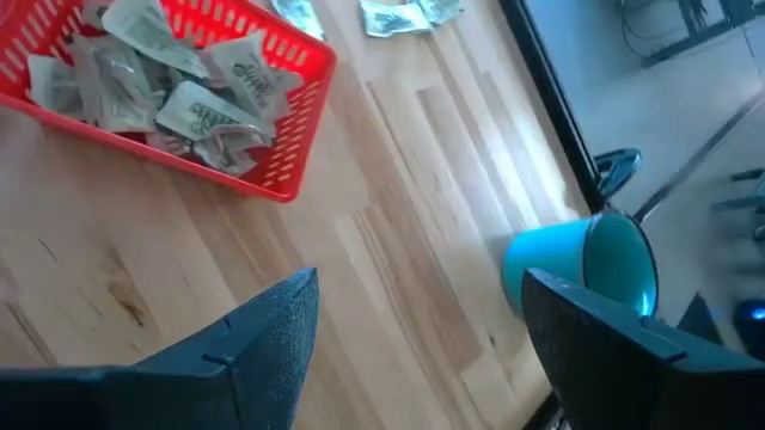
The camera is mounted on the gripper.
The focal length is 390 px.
Relative to the photo, should the red basket at (41, 22) be pushed down or up so it arrives at the packet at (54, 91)?
down
Moving the gripper 25 cm ahead, are its fingertips left short of the red basket at (41, 22)? Write 1 for yes and 0 for no.
0
Lateral avoidance of the red basket at (41, 22): which direction should the gripper move?
right
